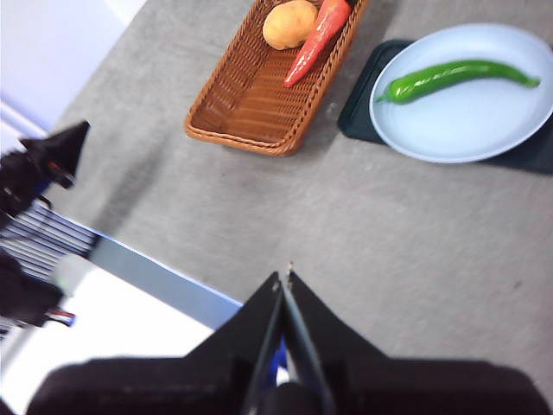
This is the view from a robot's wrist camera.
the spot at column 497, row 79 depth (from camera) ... 45.6 cm.
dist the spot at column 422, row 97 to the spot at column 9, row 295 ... 57.3 cm.
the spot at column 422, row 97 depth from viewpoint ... 48.5 cm.
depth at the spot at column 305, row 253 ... 45.9 cm.
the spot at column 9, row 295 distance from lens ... 49.1 cm.
